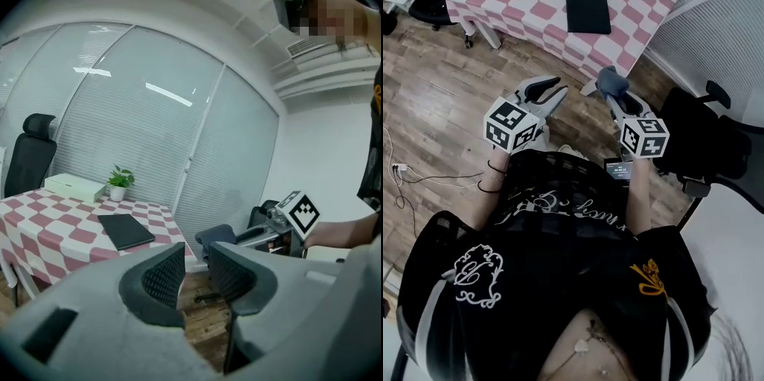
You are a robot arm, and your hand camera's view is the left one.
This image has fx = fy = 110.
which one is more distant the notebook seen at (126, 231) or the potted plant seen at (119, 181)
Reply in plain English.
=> The farther one is the potted plant.
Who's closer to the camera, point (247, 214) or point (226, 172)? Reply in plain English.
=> Going with point (226, 172).
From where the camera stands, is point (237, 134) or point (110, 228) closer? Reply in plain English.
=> point (110, 228)
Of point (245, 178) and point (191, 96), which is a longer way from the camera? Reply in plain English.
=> Point (245, 178), I'd say.
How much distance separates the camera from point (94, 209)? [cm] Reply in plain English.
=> 44.1 centimetres from the camera.
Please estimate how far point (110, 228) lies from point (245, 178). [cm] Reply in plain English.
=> roughly 126.2 centimetres
